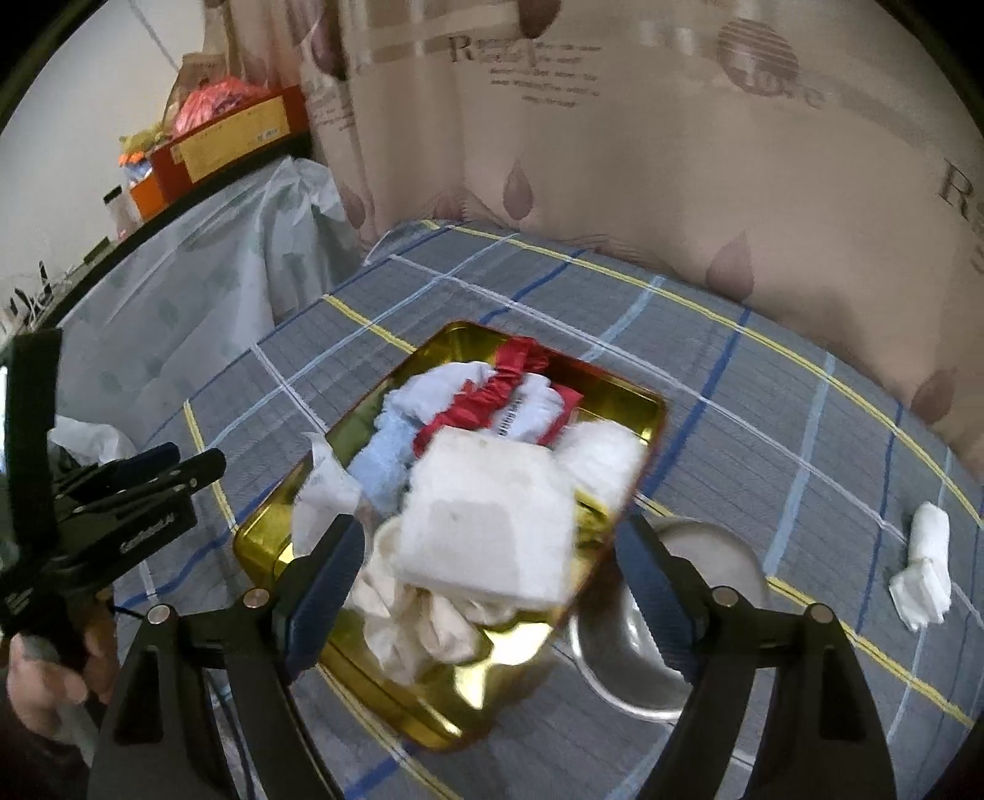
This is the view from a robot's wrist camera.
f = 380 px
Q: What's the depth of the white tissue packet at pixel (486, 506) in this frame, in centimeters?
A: It's about 15.1 cm away.
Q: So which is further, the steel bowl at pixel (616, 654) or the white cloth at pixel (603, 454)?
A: The white cloth is farther.
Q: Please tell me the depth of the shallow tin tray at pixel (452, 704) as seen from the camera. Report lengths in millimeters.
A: I'd estimate 161 mm.
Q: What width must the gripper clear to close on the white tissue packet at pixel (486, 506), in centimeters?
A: 7.2 cm wide.
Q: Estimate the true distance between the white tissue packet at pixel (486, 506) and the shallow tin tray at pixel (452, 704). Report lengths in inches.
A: Close to 4.7 in.
